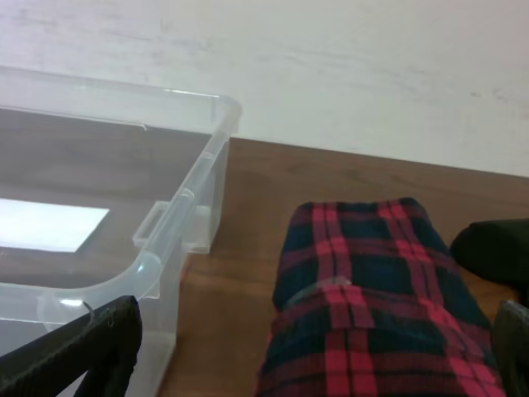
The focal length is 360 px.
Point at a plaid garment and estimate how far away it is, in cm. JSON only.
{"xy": [380, 325], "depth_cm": 22.9}
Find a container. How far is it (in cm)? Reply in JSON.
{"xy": [82, 142], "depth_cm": 35.8}
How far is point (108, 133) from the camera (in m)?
0.354
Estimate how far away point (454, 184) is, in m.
0.574
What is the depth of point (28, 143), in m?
0.361
